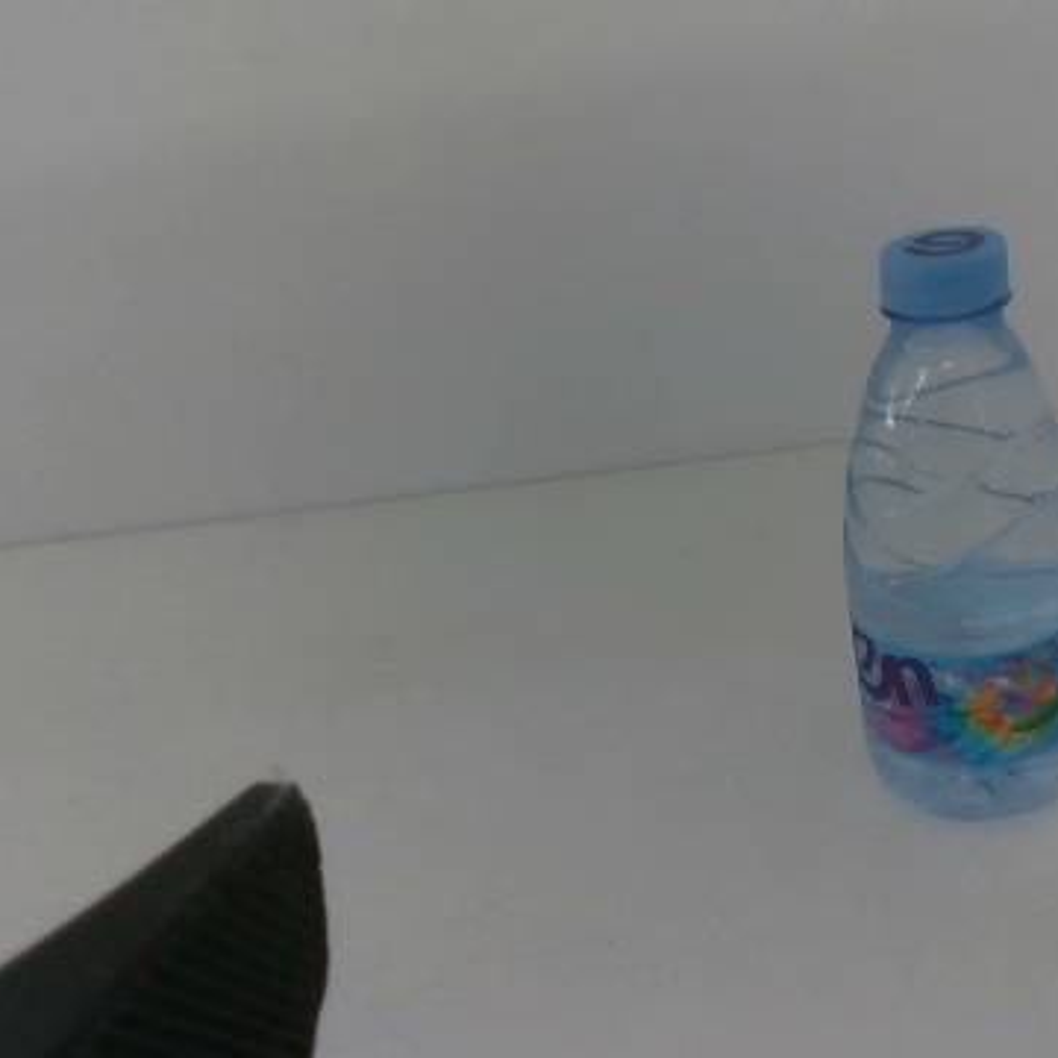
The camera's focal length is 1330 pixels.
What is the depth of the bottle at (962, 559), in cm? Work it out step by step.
Actual size ≈ 16.1 cm
Edge pixels: (932, 230), (987, 815)
Apparent size = √((987 - 932)² + (815 - 230)²) = 588 px
Depth = focal length × actual size / apparent size = 1330 × 16.1 / 588 = 36.4 cm
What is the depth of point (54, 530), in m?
0.681
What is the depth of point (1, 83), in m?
0.572
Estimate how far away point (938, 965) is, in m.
0.336
